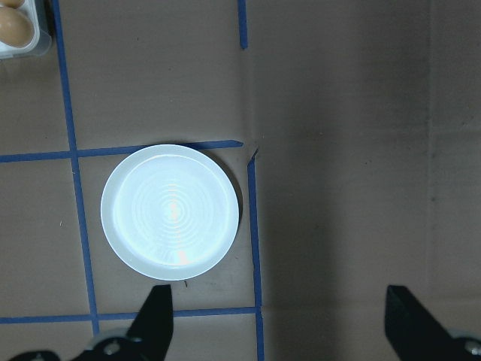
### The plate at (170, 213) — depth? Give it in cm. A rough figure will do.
48 centimeters

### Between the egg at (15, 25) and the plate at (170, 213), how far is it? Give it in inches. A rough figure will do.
11 inches

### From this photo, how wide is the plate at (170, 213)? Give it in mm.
187 millimeters

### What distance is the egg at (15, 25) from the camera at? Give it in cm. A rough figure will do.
41 centimeters

